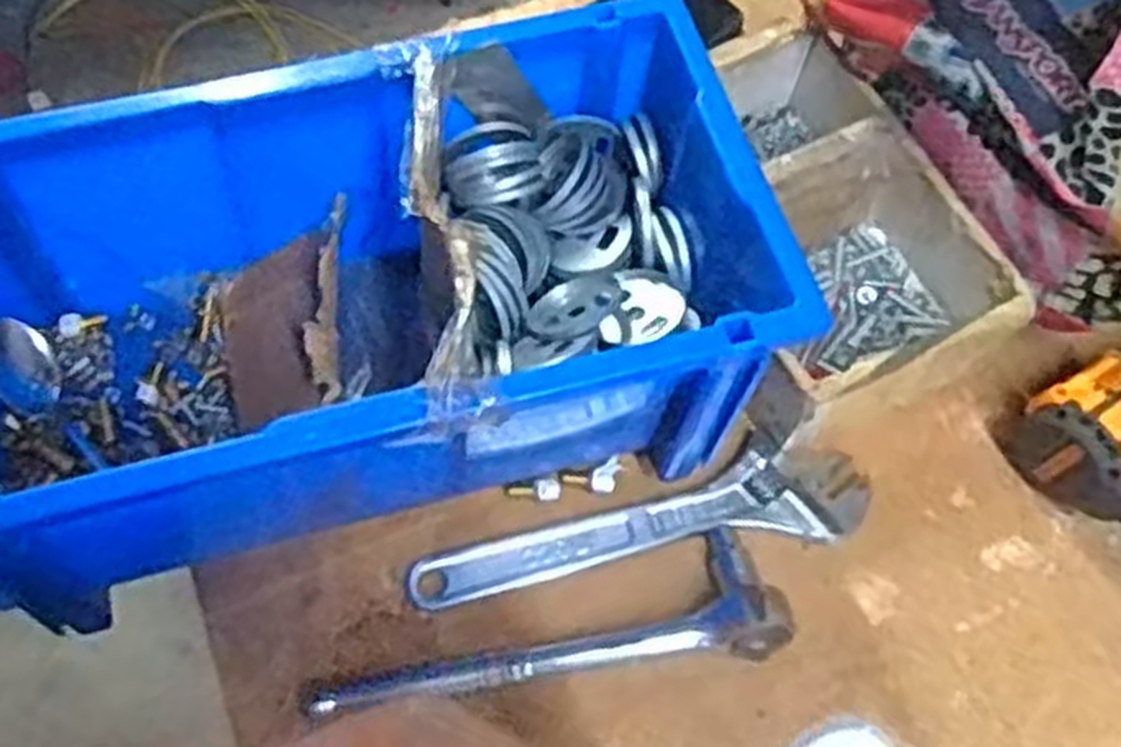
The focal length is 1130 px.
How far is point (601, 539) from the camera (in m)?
0.61
